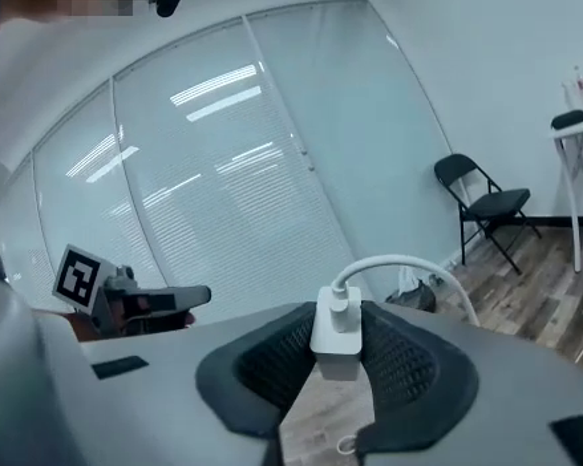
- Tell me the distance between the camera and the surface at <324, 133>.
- roughly 115 centimetres
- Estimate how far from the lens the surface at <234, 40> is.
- roughly 107 centimetres
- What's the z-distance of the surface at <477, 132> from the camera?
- roughly 96 centimetres
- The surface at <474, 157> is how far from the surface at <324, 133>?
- roughly 123 centimetres
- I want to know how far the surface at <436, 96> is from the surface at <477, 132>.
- roughly 44 centimetres
